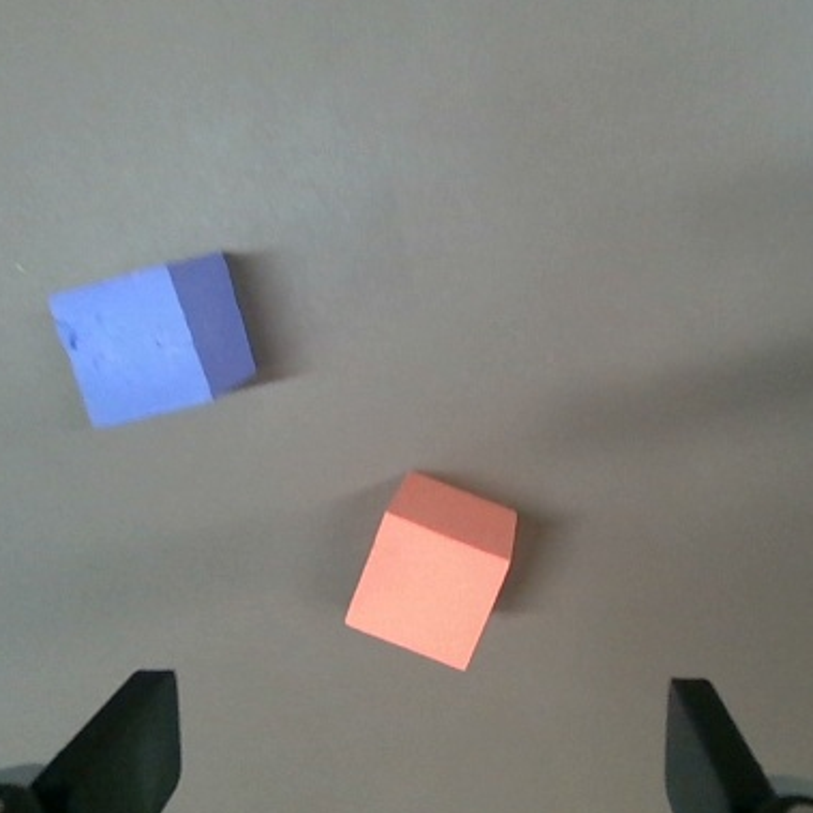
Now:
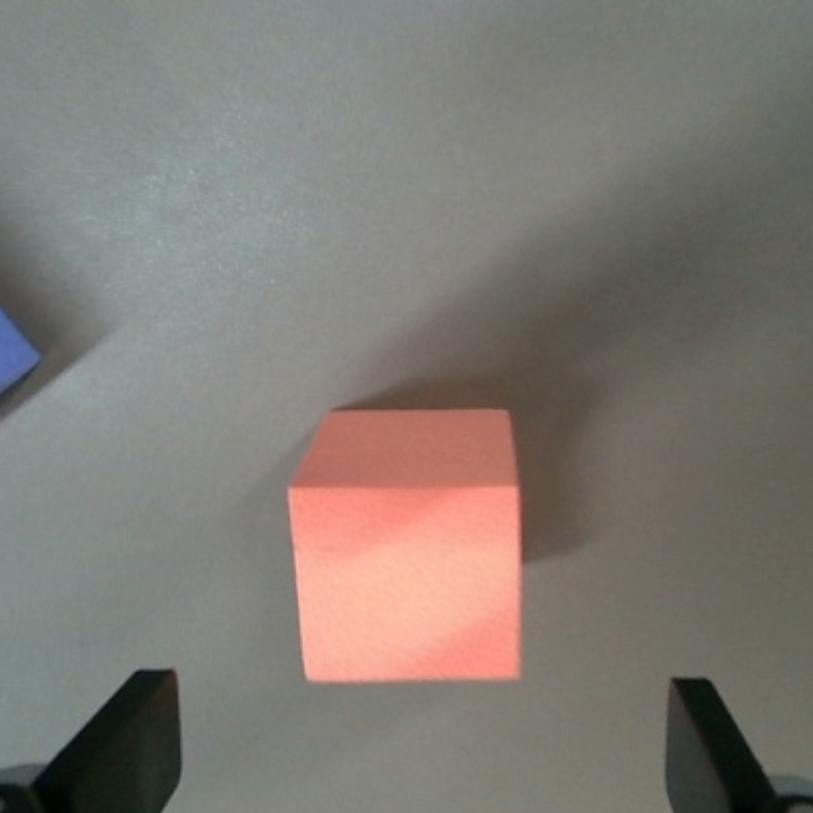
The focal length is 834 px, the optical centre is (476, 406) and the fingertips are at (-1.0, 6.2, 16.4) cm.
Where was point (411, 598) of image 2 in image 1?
[424, 599]
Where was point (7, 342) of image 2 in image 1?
[246, 356]
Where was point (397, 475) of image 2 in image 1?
[442, 525]
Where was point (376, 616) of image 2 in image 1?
[400, 602]
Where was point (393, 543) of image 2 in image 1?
[427, 564]
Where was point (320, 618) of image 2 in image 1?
[369, 590]
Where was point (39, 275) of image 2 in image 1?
[281, 326]
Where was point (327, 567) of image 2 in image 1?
[385, 562]
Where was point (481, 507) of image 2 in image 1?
[485, 564]
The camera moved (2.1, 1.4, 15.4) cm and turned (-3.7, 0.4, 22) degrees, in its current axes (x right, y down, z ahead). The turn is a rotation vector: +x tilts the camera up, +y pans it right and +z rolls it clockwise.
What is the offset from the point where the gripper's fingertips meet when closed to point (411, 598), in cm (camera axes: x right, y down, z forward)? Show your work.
Match in image 1: (424, 599)
Lens distortion: small
With the camera's turn undone = (424, 599) rotated by (3.7, -0.4, -22) degrees = (484, 551)
Shift in x = 484 - 411 = 73 px
Pixels from centre = 484 - 476 = 8 px
Depth = (focal length · move right - pixels from centre · move ahead) / shift = (834 · 2.1 - 8 · 15.4) / 73 = (1751.4 - 123.2) / 73 = 1628.2 / 73 = 22.3 cm
Right of the camera = (x - centre x) · depth / focal length = (411 - 476) · 22.3 / 834 = -1.7 cm
Down from the camera = (y - centre y) · depth / focal length = (598 - 406) · 22.3 / 834 = 5.1 cm
From the fingertips = (right, down, depth) - fingertips = (-1.7, 5.1, 22.3) - (-1.0, 6.2, 16.4) = (-0.7, -1.1, 5.9) cm
Is that point where the fingertips would close? no
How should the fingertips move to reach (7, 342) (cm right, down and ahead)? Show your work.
Match in image 1: (246, 356)
Lens distortion: small
With the camera's turn undone = (246, 356) rotated by (3.7, -0.4, -22) degrees = (227, 394)
Shift in x = 227 - 7 = 220 px
Pixels from centre = 227 - 476 = -249 px
Depth = (focal length · move right - pixels from centre · move ahead) / shift = (834 · 2.1 - (-249) · 15.4) / 220 = (1751.4 - (-3834.6)) / 220 = 5586 / 220 = 25.4 cm
Right of the camera = (x - centre x) · depth / focal length = (7 - 476) · 25.4 / 834 = -14.3 cm
Down from the camera = (y - centre y) · depth / focal length = (342 - 406) · 25.4 / 834 = -1.9 cm
From the fingertips = (right, down, depth) - fingertips = (-14.3, -1.9, 25.4) - (-1.0, 6.2, 16.4) = (-13.3, -8.1, 9.0) cm
Is that point where the fingertips would close? no
